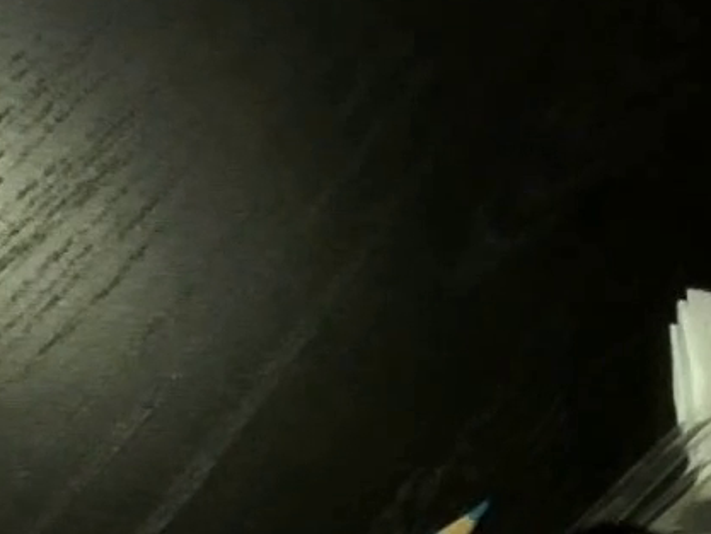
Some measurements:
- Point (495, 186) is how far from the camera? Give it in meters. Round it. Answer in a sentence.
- It's roughly 0.34m from the lens.
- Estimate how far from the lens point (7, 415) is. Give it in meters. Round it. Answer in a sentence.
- The camera is 0.30m from point (7, 415).
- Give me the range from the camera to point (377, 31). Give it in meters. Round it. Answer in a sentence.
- Its depth is about 0.35m.
